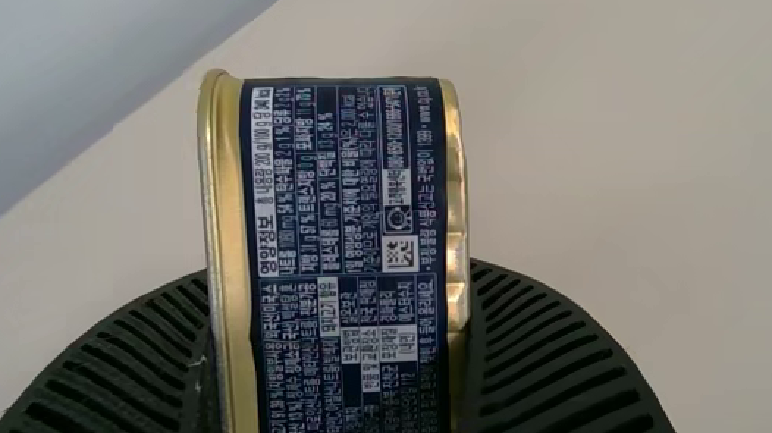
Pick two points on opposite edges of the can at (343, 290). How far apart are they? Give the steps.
True size ~ 4.7 cm
Opposite edges: (210, 300), (469, 281)
Size in the image = sqrt((469 - 210)**2 + (300 - 281)**2) = 260 px
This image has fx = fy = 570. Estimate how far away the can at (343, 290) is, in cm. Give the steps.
Distance from the camera = focal length * true size / size in the image = 570 * 4.7 / 260 = 10.3 cm
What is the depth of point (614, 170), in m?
0.291
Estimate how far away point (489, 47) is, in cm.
34.4
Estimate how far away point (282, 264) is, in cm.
10.2
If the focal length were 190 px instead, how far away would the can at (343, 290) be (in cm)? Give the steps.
Distance from the camera = focal length * true size / size in the image = 190 * 4.7 / 260 = 3.4 cm
